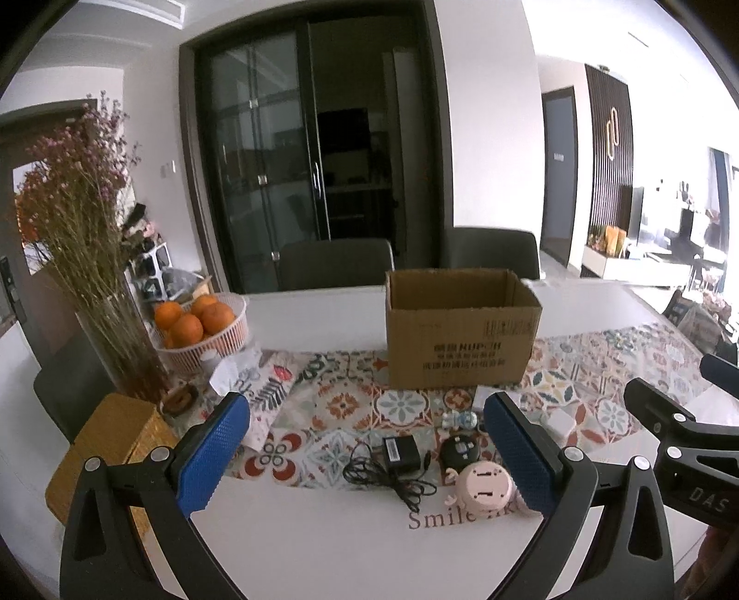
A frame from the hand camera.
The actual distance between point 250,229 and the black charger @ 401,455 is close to 68.4 inches.
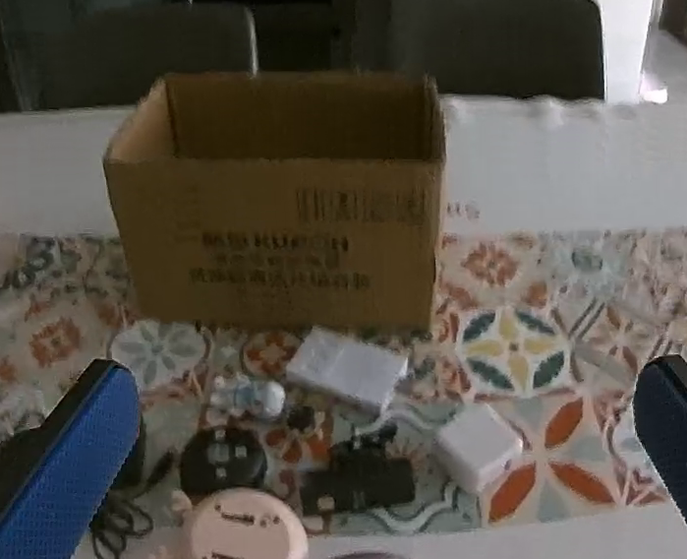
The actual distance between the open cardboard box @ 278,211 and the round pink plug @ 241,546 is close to 8.3 inches.
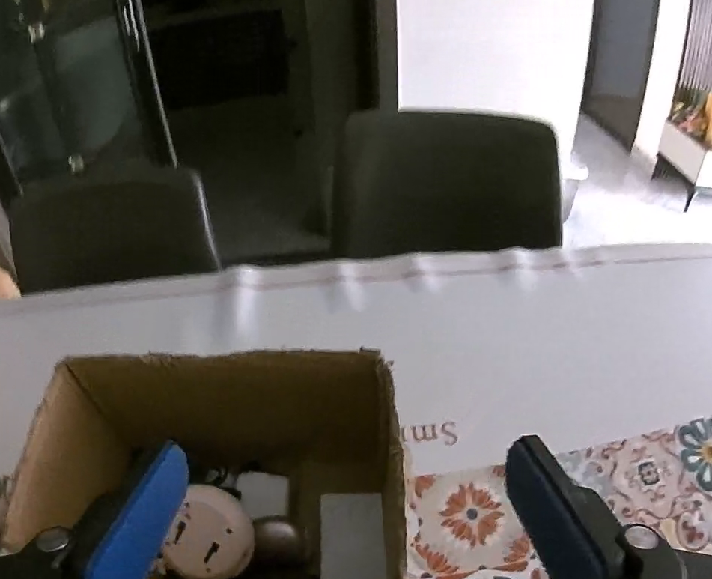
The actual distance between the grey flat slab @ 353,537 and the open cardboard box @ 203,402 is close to 5.9 inches.
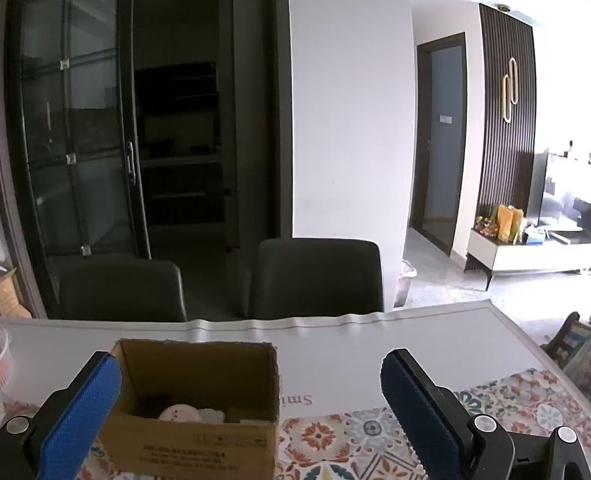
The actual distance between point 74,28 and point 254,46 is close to 37.0 inches.
